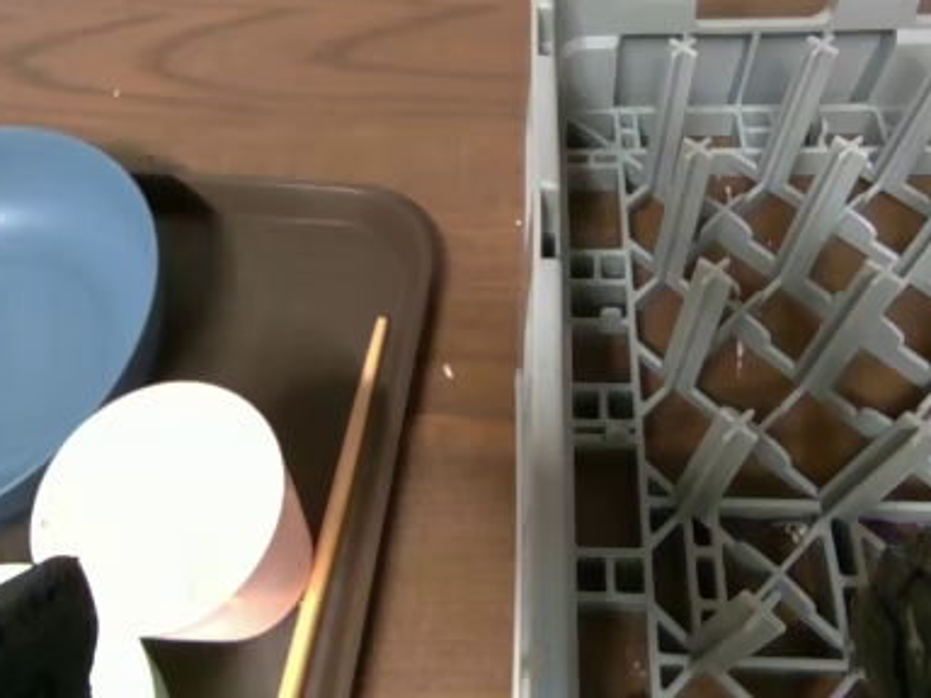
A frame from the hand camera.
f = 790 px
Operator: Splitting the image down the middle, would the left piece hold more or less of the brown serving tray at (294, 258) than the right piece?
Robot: More
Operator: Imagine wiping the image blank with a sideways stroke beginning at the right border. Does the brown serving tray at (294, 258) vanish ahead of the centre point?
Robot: No
